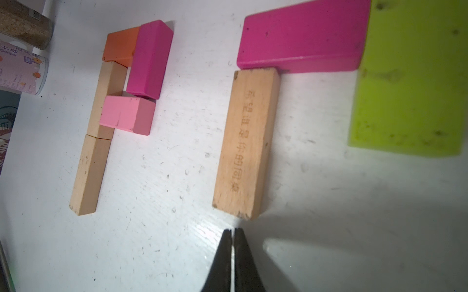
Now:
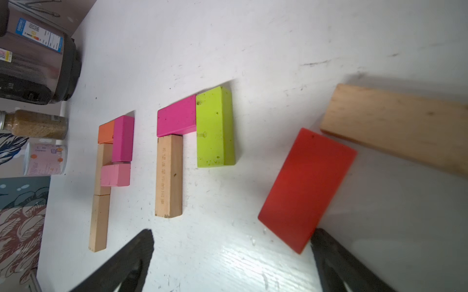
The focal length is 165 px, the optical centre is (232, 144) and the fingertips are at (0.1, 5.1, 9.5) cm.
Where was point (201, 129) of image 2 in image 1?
[382, 64]
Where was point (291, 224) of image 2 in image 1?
out of view
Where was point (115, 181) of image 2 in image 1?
[130, 123]
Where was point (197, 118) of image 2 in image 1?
[370, 39]
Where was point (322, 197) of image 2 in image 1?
out of view
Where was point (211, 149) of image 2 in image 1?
[414, 110]
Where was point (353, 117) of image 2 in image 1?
out of view
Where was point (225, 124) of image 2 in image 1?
out of view
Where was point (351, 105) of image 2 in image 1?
out of view
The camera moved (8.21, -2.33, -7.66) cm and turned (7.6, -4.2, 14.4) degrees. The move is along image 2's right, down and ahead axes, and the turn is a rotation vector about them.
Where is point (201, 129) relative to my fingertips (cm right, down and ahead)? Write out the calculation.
Same point in image 1: (382, 64)
Lens distortion: small
With the camera's turn undone = (382, 64) rotated by (-7.6, 4.2, -14.4) degrees = (371, 50)
Disparity in x = 371 - 201 = 170 px
Pixels from centre = 371 - 232 = 139 px
Depth = (focal length × move right - pixels from centre × move ahead) / disparity = (165 × 8.21 - 139 × (-7.66)) / 170 = (1354.65 - (-1064.74)) / 170 = 2419.39 / 170 = 14.2 cm
Right of the camera = (x - centre x) × depth / focal length = (201 - 232) × 14.2 / 165 = -2.7 cm
Down from the camera = (y - centre y) × depth / focal length = (129 - 144) × 14.2 / 165 = -1.3 cm
From the fingertips = (right, down, depth) - fingertips = (-2.7, -1.3, 14.2) - (0.1, 5.1, 9.5) = (-2.8, -6.4, 4.7) cm
Between the fingers? no
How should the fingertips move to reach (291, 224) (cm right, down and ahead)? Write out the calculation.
Same point in image 1: out of view, so can't triangulate
Depth by eye ≈ 9.4 cm
Right of the camera ≈ 3.4 cm
Down from the camera ≈ 4.3 cm
From the fingertips = (right, down, depth) - fingertips = (3.4, 4.3, 9.4) - (0.1, 5.1, 9.5) = (3.3, -0.8, -0.1) cm
Between the fingers? maybe
